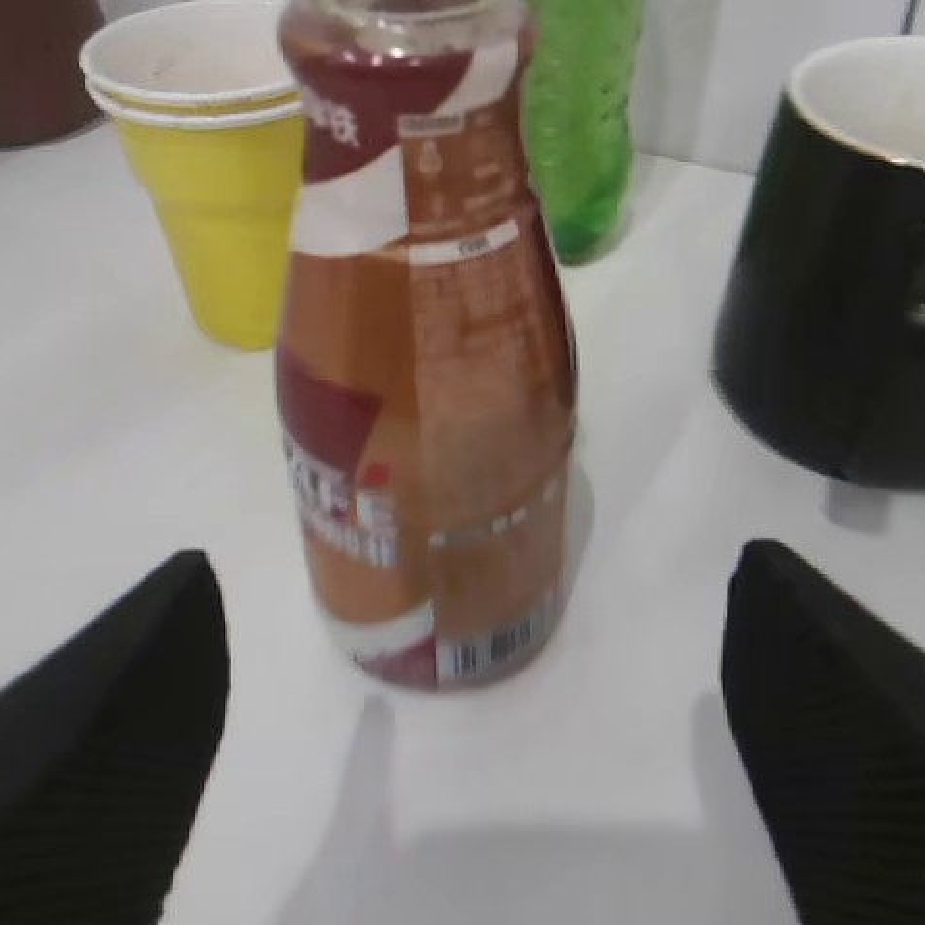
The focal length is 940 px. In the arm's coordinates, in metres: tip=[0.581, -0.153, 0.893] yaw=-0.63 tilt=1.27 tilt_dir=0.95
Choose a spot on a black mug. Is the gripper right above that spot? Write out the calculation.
Black mug: at (908, 303)
Spot straight below the gripper: (496, 838)
Gap right in the picture ≈ 0.090 m
Gap up in the picture ≈ 0.088 m
Picture right, in the arm's axes = (cos(yaw), sin(yaw)) = (cos(-0.63), sin(-0.63)) = (0.808, -0.589)
Picture up, in the arm's axes = (-sin(yaw), cos(yaw)) = (0.589, 0.808)
Move = gap right × picture right + gap up × picture up = 0.090 × (0.808, -0.589) + 0.088 × (0.589, 0.808) = (0.125, 0.018) m
New position = tip + move = (0.581, -0.153) + (0.125, 0.018) = (0.706, -0.135) m
Distance to move = √(0.125² + 0.018²) = 0.126 m
Lined up (within 0.02 m)? 0.126 ≥ 0.02, so no
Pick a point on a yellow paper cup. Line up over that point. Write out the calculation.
Yellow paper cup: at (214, 162)
Spot straight below the gripper: (496, 838)
Gap right in the picture ≈ -0.066 m
Gap up in the picture ≈ 0.156 m
Picture right, in the arm's axes = (cos(yaw), sin(yaw)) = (cos(-0.63), sin(-0.63)) = (0.808, -0.589)
Picture up, in the arm's axes = (-sin(yaw), cos(yaw)) = (0.589, 0.808)
Move = gap right × picture right + gap up × picture up = -0.066 × (0.808, -0.589) + 0.156 × (0.589, 0.808) = (0.039, 0.165) m
New position = tip + move = (0.581, -0.153) + (0.039, 0.165) = (0.620, 0.012) m
Distance to move = √(0.039² + 0.165²) = 0.170 m
Lined up before the move (within 0.02 m)? 0.170 ≥ 0.02, so no
